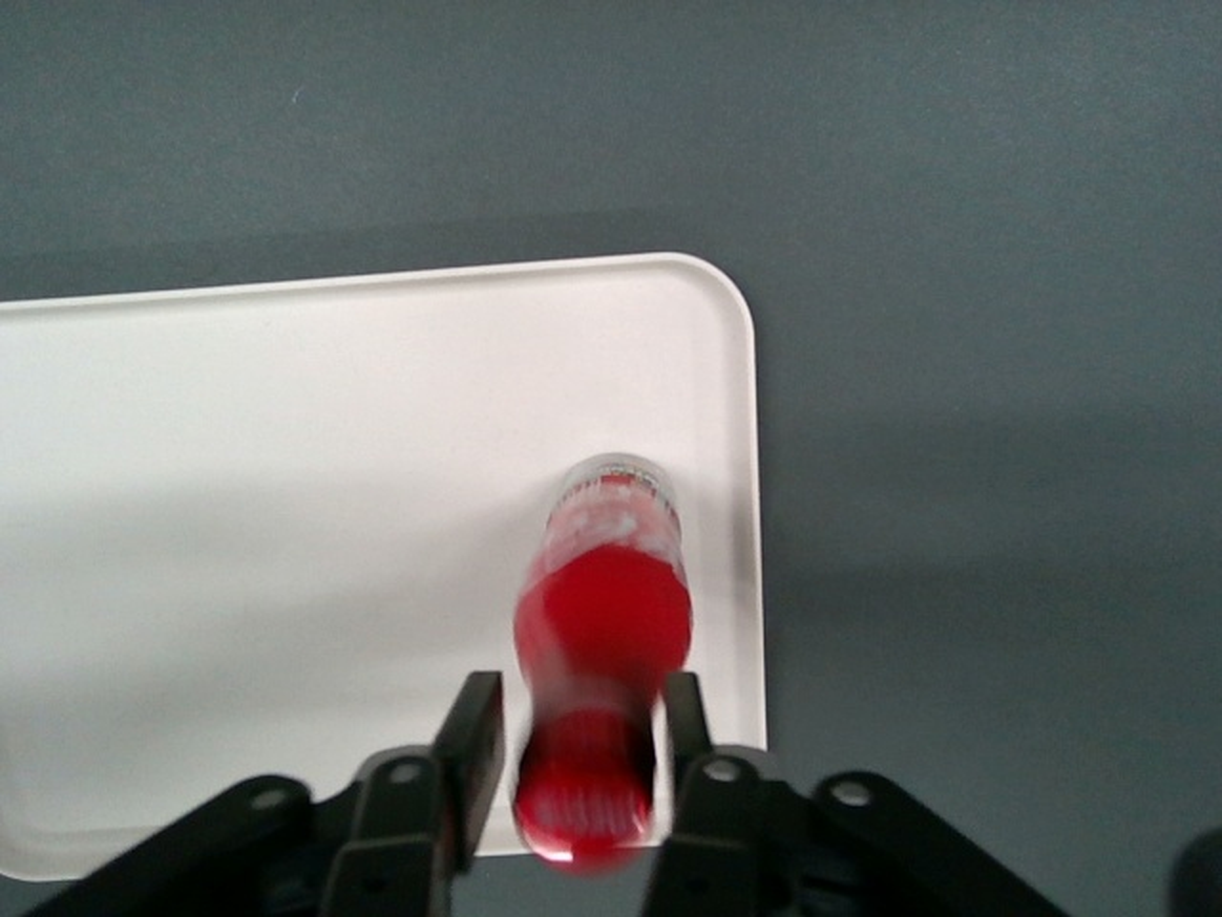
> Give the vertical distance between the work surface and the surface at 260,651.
0.0 inches
